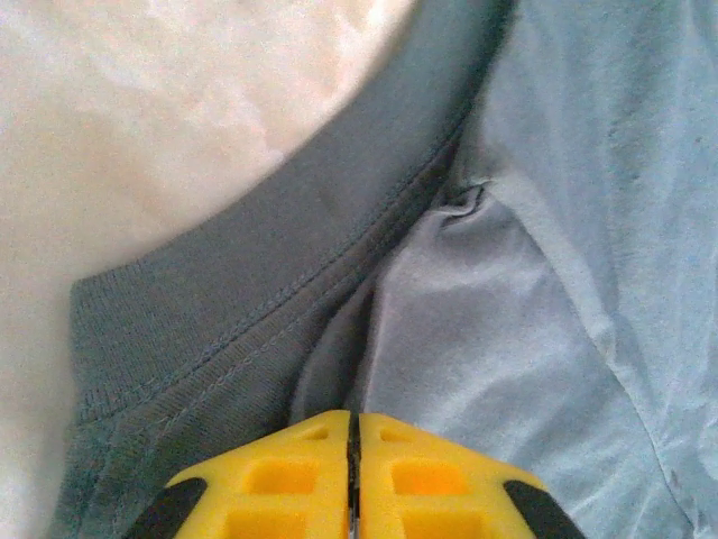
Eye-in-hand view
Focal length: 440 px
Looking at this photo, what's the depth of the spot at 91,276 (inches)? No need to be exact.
3 inches

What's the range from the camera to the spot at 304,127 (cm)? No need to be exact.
10 centimeters

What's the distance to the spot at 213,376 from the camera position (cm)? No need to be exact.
9 centimeters

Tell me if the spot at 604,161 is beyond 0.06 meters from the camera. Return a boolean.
true

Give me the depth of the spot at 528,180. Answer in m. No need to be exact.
0.12 meters

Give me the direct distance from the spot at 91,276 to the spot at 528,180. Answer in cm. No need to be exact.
11 centimeters

